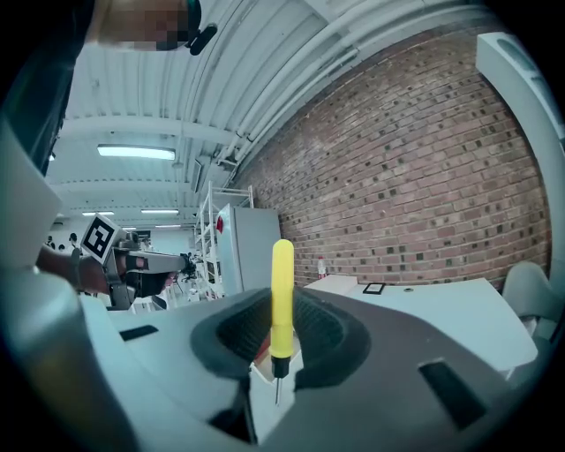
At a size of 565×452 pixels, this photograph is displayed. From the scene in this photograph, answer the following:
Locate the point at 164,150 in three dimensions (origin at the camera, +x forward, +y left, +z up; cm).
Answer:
(133.6, 158.1, 99.0)

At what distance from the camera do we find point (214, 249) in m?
1.442

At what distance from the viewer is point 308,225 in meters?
1.226

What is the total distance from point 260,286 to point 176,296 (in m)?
3.306

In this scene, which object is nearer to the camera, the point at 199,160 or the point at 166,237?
the point at 199,160

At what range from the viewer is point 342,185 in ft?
3.153

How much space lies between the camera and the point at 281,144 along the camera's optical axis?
1512 millimetres

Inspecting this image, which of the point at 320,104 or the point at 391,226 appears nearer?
the point at 391,226

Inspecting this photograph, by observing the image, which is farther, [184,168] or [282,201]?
[184,168]

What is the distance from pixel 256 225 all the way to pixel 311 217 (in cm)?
51.9

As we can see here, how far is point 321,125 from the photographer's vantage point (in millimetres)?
1055

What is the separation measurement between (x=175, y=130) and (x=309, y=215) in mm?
2048

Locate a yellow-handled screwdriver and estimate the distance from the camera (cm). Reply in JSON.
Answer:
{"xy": [282, 300], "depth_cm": 10.5}

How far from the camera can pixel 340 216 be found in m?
0.981

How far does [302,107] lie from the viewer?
3.982 feet

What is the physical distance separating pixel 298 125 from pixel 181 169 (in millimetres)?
2600

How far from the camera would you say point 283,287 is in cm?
10.7

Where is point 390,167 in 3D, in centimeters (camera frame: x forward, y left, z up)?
(68.0, -70.2, 36.0)
